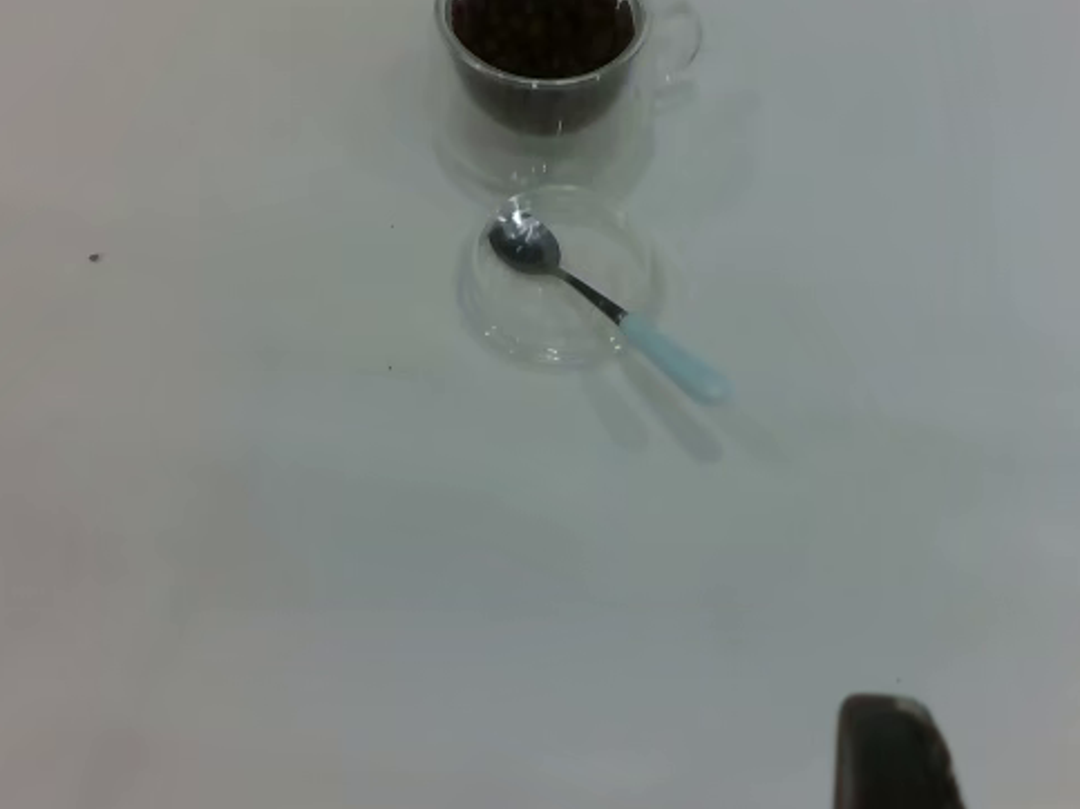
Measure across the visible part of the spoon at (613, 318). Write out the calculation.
Actual size ≈ 12.6 cm
Endpoints: (495, 217), (712, 403)
Size in the image = √((712 − 495)² + (403 − 217)²) = 286 px
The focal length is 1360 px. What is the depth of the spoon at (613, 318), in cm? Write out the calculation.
Distance from the camera = focal length × actual size ÷ size in the image = 1360 × 12.6 ÷ 286 = 59.9 cm
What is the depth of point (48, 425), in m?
0.52
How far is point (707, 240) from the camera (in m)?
0.59
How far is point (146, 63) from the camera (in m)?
0.62
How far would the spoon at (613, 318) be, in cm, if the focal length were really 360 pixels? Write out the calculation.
Distance from the camera = focal length × actual size ÷ size in the image = 360 × 12.6 ÷ 286 = 15.9 cm
